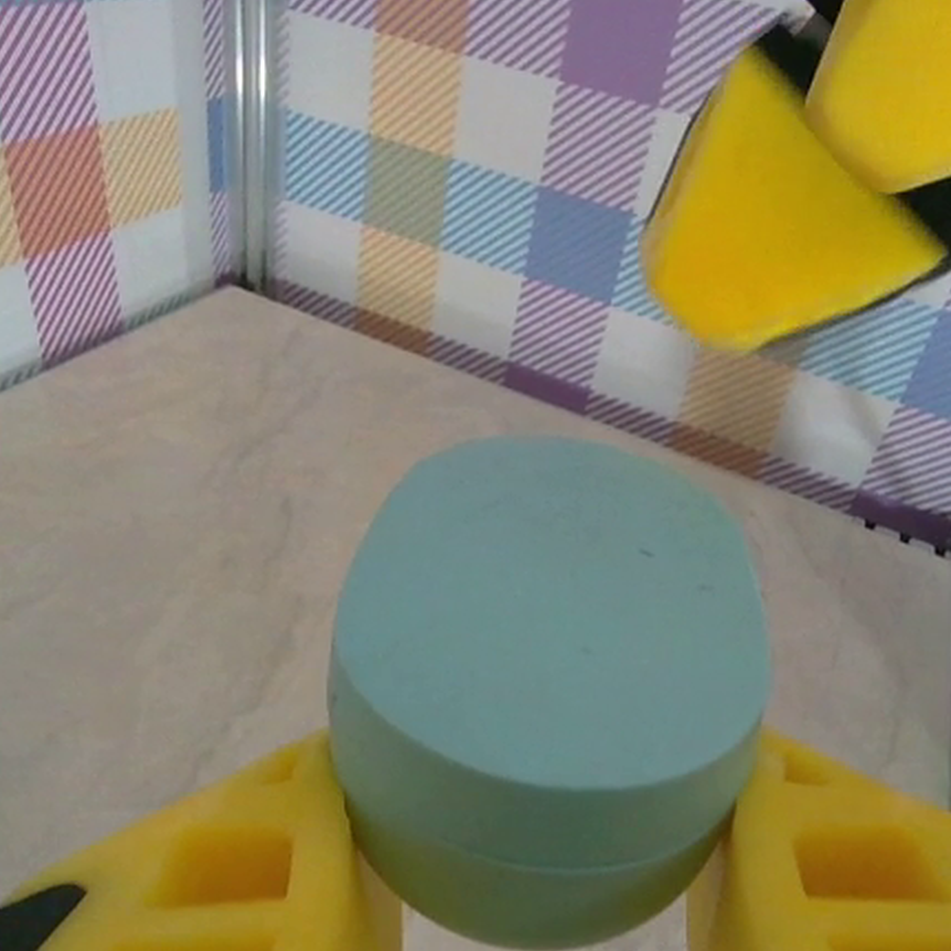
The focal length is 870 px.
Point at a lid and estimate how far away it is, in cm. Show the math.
Pixel: (552, 667)
Edges: (335, 628), (769, 677)
Size in pixels = √((769 − 335)² + (677 − 628)²) = 437 px
Real size ≈ 3.6 cm
Depth = focal length × real size ÷ size in pixels = 870 × 3.6 ÷ 437 = 7.2 cm
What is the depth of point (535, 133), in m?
0.75
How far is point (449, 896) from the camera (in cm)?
6.9
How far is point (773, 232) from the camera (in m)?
0.12
